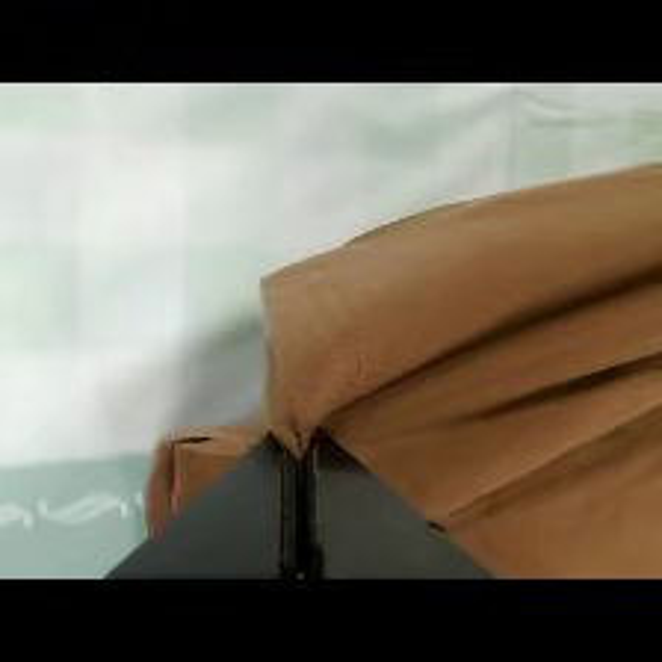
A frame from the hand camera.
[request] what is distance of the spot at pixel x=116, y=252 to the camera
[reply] 27.0 cm
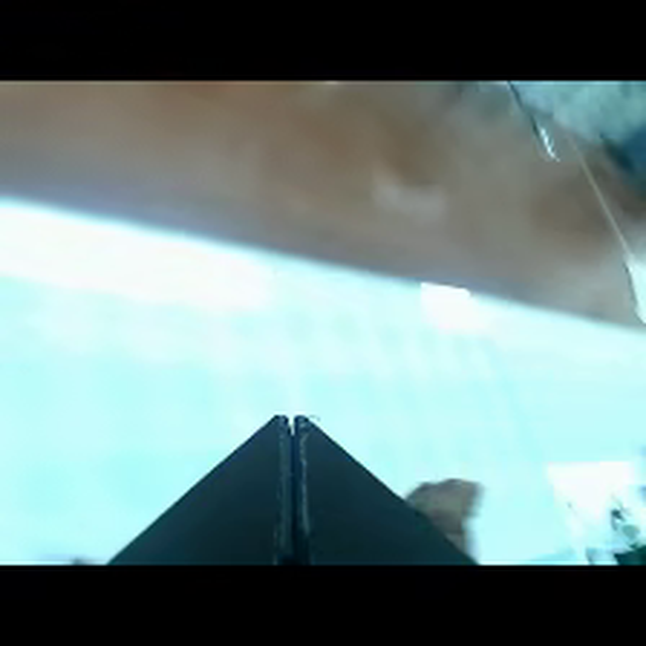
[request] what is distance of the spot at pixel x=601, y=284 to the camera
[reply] 140.5 cm
